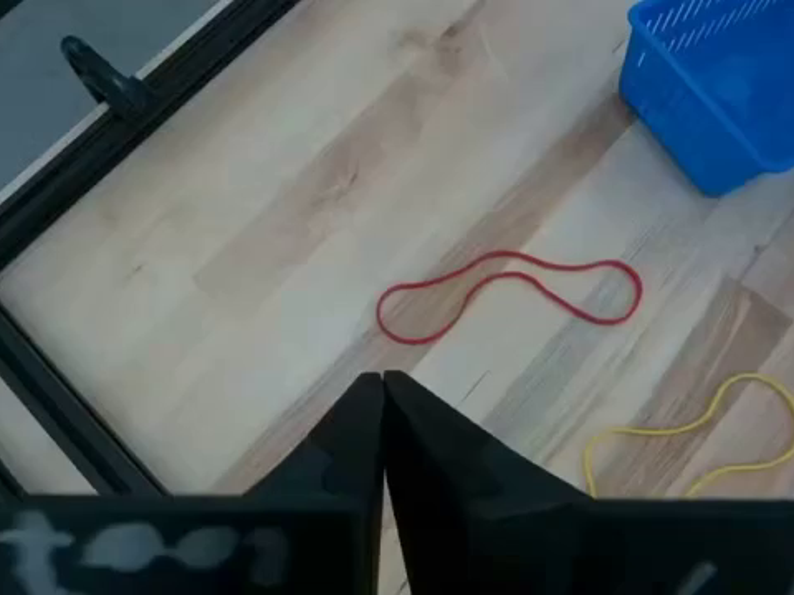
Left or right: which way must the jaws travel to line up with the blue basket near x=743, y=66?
right
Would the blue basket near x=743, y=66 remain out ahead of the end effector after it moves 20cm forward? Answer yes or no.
yes
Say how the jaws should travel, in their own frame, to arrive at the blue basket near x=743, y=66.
23.8cm right / 8.1cm up / 25.9cm forward
